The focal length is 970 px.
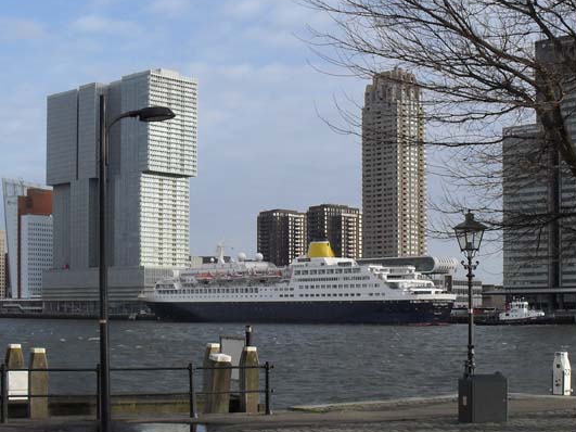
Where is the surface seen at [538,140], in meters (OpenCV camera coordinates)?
(3.21, -0.97, 12.43)

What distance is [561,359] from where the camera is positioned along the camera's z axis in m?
25.3

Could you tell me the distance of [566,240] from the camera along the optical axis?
13.0 meters

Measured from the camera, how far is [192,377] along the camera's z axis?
17.0 meters

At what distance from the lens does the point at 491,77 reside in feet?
37.2

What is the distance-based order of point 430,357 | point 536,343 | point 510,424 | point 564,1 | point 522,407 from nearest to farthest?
point 564,1 → point 510,424 → point 522,407 → point 430,357 → point 536,343

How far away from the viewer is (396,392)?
34.9 metres

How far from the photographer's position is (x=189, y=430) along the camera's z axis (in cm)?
1570

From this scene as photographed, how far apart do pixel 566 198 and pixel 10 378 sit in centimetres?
1194

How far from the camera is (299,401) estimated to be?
31.0 meters

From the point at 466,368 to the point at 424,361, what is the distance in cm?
3652

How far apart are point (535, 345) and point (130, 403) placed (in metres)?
59.8

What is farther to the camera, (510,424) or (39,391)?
(39,391)

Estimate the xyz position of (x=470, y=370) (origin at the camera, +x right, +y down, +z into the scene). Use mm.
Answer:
(3297, 2796, 17552)

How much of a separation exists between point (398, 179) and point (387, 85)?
28987mm

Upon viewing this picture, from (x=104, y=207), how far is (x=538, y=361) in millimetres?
44922

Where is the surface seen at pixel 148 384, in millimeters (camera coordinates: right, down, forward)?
(-5413, 6526, 37619)

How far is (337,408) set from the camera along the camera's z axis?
60.5 feet

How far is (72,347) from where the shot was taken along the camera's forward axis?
72.1 m

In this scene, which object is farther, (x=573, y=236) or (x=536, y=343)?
(x=536, y=343)

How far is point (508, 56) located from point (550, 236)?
4.13 meters

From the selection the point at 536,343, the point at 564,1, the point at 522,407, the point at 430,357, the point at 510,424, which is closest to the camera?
the point at 564,1
